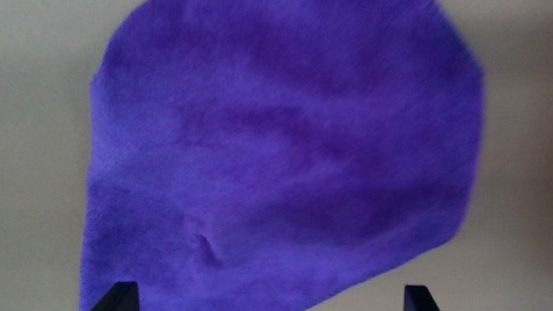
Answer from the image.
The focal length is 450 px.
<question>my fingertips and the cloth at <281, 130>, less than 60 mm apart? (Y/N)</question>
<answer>N</answer>
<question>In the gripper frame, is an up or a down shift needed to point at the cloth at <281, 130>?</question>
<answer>up</answer>
